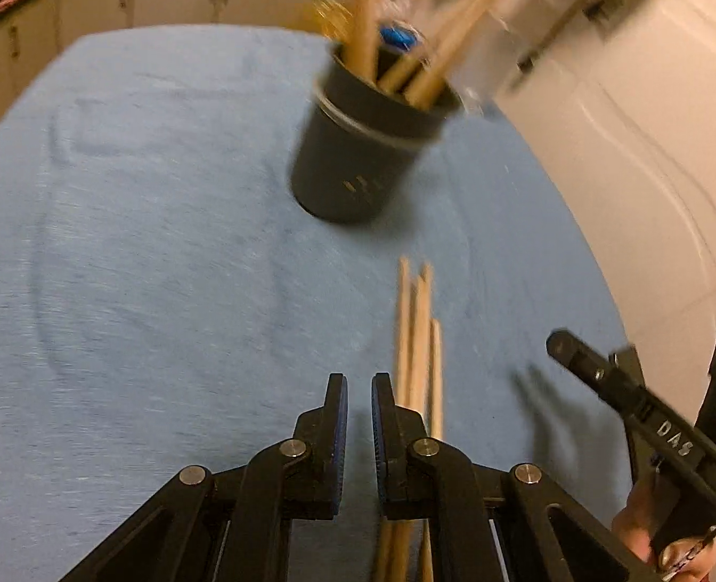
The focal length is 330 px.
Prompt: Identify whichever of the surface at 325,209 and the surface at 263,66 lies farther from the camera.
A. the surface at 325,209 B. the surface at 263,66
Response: B.

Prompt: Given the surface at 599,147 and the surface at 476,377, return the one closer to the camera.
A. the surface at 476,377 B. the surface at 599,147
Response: A.

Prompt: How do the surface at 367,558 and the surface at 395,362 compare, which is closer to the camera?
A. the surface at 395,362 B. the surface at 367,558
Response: B.

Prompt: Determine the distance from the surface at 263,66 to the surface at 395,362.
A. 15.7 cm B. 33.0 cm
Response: B.

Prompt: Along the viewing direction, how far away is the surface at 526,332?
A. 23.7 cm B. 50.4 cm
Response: A.

